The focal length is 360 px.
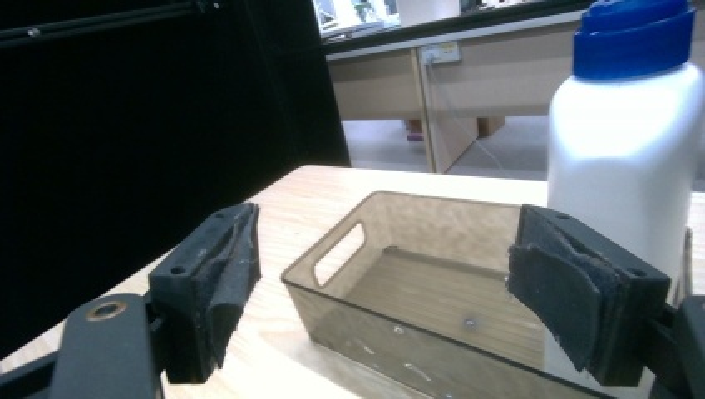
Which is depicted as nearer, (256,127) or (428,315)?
(428,315)

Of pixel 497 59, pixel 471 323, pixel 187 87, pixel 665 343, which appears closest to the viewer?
pixel 665 343

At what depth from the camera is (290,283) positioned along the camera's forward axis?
0.294 m

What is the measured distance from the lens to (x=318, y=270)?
424mm

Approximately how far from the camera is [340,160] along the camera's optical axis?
155.6cm

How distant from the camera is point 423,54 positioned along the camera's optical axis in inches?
62.41

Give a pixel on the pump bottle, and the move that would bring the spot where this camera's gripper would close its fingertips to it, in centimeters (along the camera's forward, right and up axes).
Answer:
(624, 157), offset (0.5, 8.0, 2.0)

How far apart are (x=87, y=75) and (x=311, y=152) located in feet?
2.731

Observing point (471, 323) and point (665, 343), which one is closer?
point (665, 343)

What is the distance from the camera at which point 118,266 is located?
3.940 ft

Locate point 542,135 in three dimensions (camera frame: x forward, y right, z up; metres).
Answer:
(2.019, 1.069, 0.359)

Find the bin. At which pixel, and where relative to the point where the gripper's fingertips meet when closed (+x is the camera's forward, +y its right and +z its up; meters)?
[399, 291], offset (0.250, 0.039, -0.086)

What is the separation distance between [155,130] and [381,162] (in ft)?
4.282

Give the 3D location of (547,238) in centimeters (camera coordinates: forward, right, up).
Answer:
(8.5, 4.6, -0.9)

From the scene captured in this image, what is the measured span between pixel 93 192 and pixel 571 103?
1.326 meters

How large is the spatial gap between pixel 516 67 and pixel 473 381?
1.468 metres

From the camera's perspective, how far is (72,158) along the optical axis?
106.8cm

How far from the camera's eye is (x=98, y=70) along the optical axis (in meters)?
1.094

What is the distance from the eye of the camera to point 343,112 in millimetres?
2073
